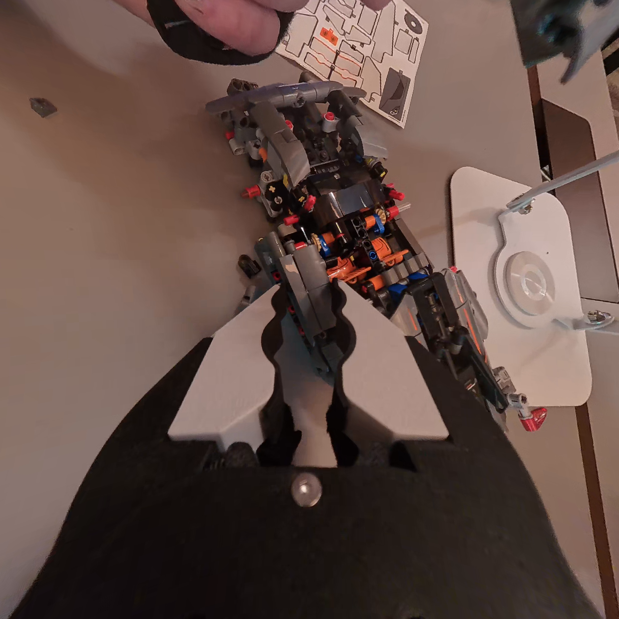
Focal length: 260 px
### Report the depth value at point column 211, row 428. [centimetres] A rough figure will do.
It's 6 cm away.

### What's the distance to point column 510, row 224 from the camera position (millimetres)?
Maybe 258 mm.

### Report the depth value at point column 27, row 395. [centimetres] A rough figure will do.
13 cm, roughly.

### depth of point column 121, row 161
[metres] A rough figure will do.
Around 0.16 m.

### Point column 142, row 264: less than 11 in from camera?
yes

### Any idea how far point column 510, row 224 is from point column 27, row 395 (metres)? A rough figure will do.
Best guess: 0.39 m.

